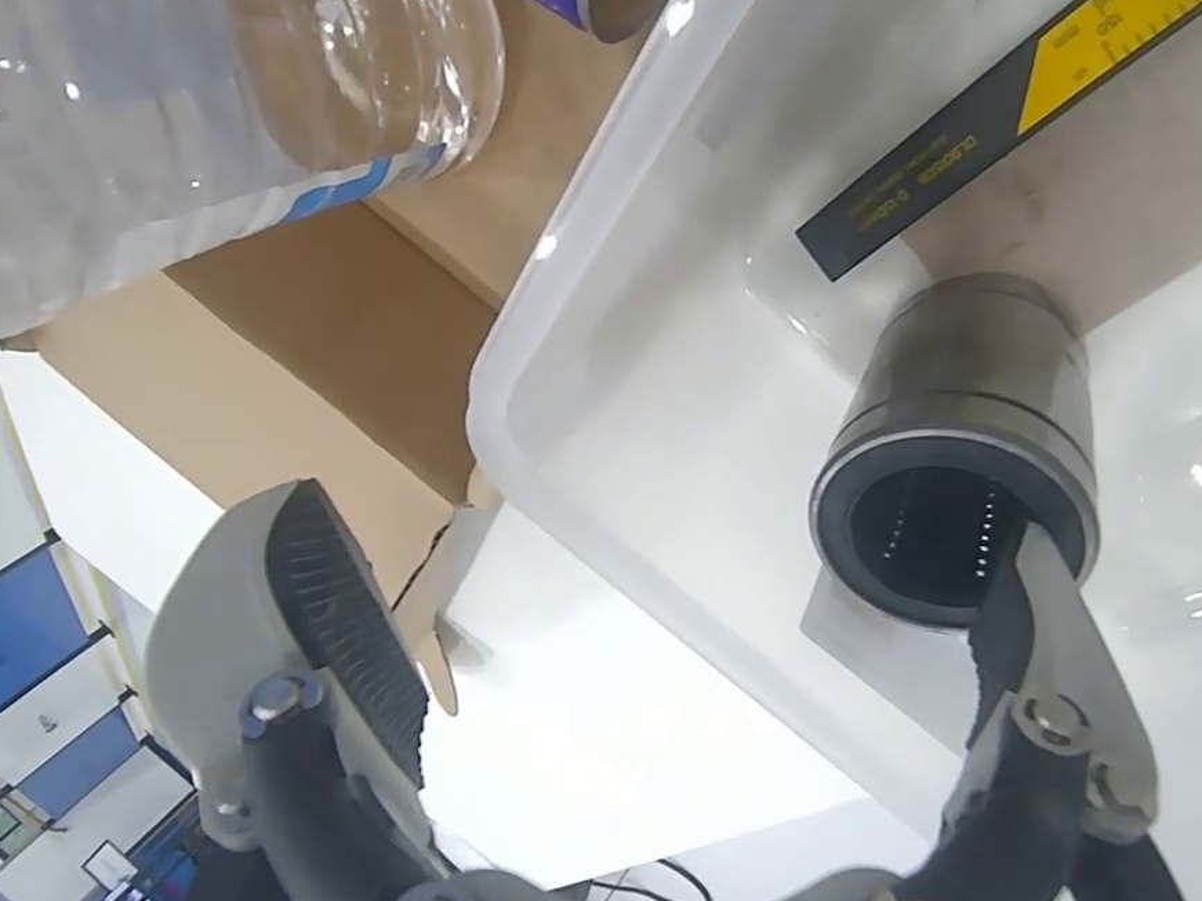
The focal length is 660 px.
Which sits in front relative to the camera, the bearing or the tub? the tub
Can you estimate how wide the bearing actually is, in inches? 1.9 inches
